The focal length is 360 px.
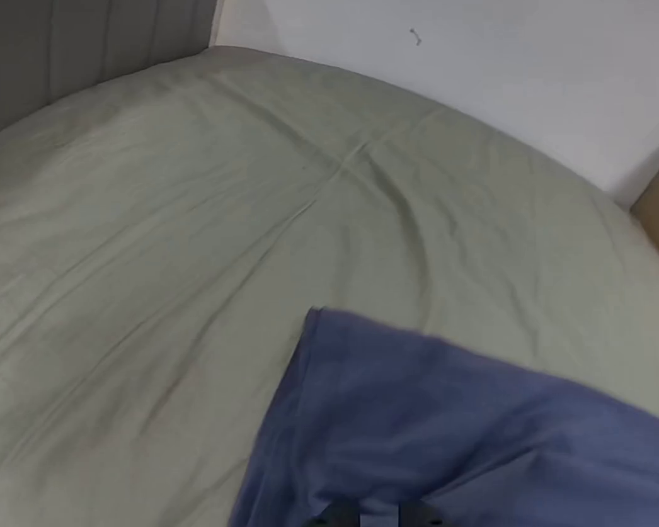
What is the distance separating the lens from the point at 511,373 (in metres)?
0.24

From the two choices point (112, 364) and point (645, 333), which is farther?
point (645, 333)

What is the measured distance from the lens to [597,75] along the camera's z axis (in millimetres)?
802

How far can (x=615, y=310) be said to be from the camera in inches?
14.96

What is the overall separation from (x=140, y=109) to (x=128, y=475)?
513 mm

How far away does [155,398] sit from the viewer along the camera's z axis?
0.573 ft

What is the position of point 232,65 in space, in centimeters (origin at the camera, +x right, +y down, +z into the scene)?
(-23.5, -47.1, 76.4)

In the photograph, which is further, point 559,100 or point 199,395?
point 559,100

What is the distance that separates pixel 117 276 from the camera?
9.23 inches

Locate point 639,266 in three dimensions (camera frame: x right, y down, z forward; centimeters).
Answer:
(63.5, -3.3, 56.1)

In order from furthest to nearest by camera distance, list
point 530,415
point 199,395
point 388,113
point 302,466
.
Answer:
1. point 388,113
2. point 530,415
3. point 199,395
4. point 302,466

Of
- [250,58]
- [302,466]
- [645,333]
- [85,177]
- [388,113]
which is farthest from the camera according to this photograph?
[250,58]

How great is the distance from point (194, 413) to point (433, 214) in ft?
1.08

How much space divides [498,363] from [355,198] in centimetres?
22.4

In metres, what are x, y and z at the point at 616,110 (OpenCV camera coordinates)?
(0.855, -0.552, 0.838)

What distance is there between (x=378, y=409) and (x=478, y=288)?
178 millimetres

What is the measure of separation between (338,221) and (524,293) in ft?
0.67

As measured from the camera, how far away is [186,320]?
0.22m

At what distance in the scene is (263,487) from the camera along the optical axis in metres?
0.15

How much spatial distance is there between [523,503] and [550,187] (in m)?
0.73

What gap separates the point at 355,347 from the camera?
22.8 centimetres

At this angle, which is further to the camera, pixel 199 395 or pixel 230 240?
pixel 230 240

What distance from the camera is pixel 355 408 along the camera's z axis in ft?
0.63
